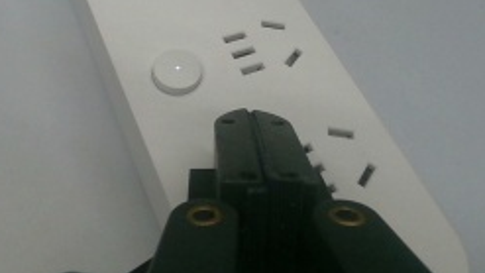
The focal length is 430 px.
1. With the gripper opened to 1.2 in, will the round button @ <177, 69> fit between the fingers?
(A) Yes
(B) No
(A)
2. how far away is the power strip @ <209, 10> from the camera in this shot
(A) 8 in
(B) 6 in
(B)
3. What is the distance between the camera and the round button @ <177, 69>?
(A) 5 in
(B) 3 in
(A)
